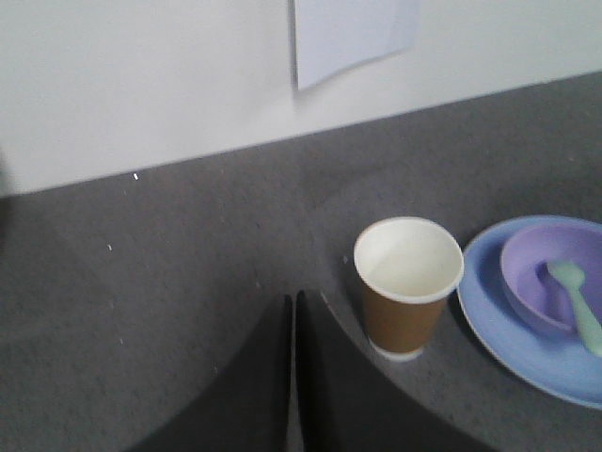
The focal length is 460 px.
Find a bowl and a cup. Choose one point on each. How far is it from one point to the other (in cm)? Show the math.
Bowl: at (538, 298), depth: about 46.6 cm
Cup: at (408, 259), depth: about 42.3 cm
Difference across the image: about 14.8 cm
Depth difference = 46.6 - 42.3 = 4.3 cm
Distance = sqrt(difference across the image^2 + depth difference^2) = sqrt(14.8^2 + 4.3^2) = 15.4 cm
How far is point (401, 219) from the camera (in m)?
0.40
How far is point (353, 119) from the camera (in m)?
0.73
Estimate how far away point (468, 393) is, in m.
0.42
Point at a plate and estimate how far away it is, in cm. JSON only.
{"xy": [559, 366], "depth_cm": 41.5}
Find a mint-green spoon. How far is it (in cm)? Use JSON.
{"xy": [565, 272], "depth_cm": 47.5}
